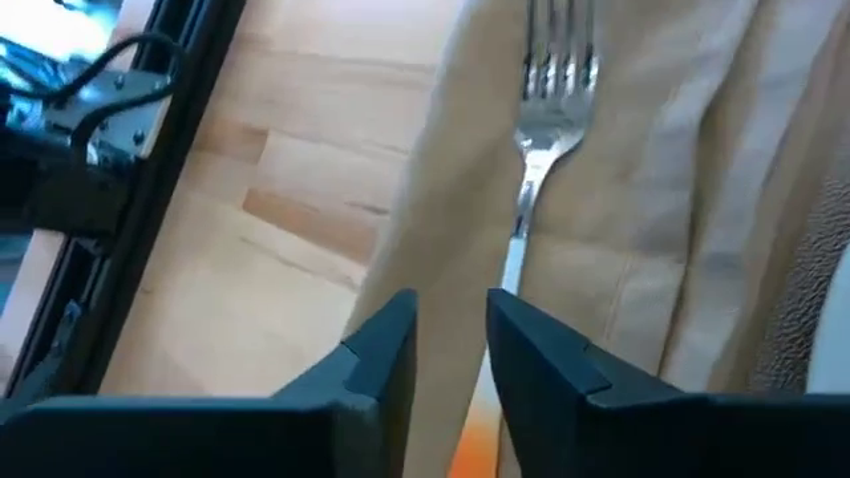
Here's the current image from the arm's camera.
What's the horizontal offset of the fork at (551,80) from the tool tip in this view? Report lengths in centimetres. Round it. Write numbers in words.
right by three centimetres
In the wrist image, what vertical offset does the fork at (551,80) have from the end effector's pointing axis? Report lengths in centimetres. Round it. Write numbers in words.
up by six centimetres
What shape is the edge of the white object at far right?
Curved
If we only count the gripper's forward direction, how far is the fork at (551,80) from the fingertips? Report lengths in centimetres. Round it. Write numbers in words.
six centimetres
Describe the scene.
A fork with a white and orange handle lies on a folded tan cloth on a light wooden surface. Two dark gripper fingers reach in from the bottom, and a black rail with cables runs along the left. At the right edge are a dark textured surface and part of a white object.
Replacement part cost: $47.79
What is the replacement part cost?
$47.79
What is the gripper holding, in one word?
Nothing
